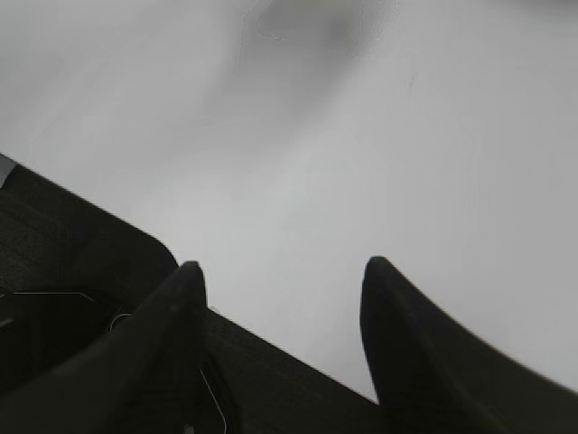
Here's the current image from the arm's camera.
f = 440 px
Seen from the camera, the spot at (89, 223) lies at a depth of 1.029 meters.
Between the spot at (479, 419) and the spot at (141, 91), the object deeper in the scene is the spot at (141, 91).
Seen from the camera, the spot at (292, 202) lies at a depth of 0.331 meters.
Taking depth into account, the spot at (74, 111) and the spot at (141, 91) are 0.053 meters apart.
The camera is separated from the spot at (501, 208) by 0.335 meters.
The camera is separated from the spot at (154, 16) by 0.377 meters.
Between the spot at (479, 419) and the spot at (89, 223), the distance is 1.088 meters.
